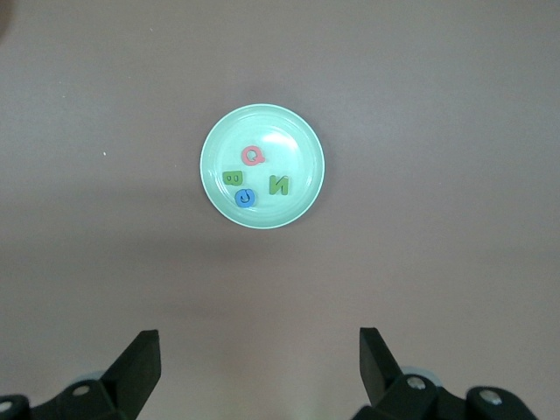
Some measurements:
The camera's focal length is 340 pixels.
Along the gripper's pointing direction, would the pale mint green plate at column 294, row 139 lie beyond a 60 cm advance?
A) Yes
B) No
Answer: B) No
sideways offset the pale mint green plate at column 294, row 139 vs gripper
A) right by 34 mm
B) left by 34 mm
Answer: A) right by 34 mm
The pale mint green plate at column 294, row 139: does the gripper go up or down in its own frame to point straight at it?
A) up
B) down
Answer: A) up
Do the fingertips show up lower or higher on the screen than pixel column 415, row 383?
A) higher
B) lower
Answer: A) higher
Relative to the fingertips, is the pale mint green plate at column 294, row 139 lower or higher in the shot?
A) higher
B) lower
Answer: A) higher
